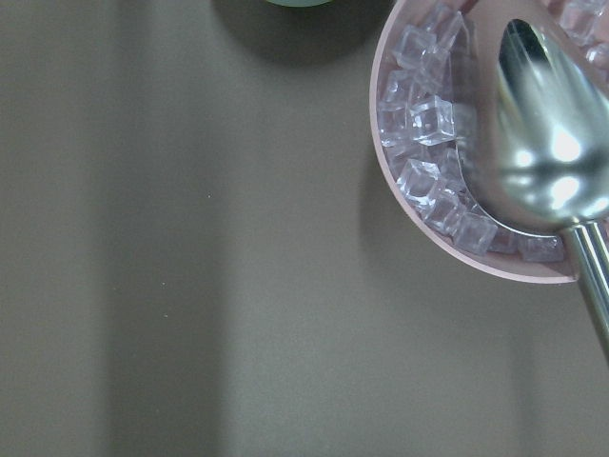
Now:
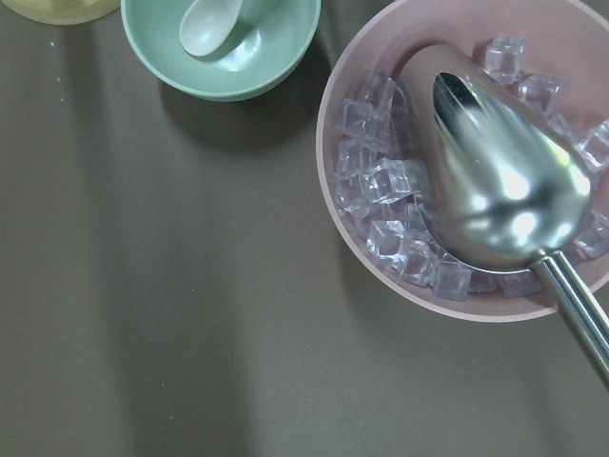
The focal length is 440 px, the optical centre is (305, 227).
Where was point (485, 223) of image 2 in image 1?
[526, 180]
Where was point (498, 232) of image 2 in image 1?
[536, 192]
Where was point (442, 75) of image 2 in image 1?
[515, 22]
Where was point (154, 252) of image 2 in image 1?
[176, 151]
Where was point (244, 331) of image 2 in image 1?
[252, 247]
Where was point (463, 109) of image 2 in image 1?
[529, 62]
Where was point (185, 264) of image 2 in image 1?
[205, 169]
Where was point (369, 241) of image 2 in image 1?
[400, 180]
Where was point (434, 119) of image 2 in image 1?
[496, 66]
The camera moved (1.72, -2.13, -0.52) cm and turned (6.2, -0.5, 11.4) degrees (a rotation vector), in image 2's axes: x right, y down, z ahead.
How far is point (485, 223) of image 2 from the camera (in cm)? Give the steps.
In image 1: (526, 180)
Lens distortion: small
Without the rotation = (526, 180) rotated by (-6.2, 0.5, -11.4) degrees = (519, 185)
Parallax in y = 185 - 223 = -38 px
Pixels from centre = 185 - 227 = -42 px
Depth = (focal length * move down - pixels from centre * move ahead) / parallax = (440 * (-2.13) - (-42) * (-0.52)) / (-38) = (-937.2 - 21.84) / (-38) = -959.04 / (-38) = 25.2 cm
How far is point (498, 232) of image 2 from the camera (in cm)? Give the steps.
In image 1: (536, 192)
Lens distortion: small
Without the rotation = (536, 192) rotated by (-6.2, 0.5, -11.4) degrees = (532, 194)
Parallax in y = 194 - 232 = -38 px
Pixels from centre = 194 - 227 = -33 px
Depth = (focal length * move down - pixels from centre * move ahead) / parallax = (440 * (-2.13) - (-33) * (-0.52)) / (-38) = (-937.2 - 17.16) / (-38) = -954.36 / (-38) = 25.1 cm
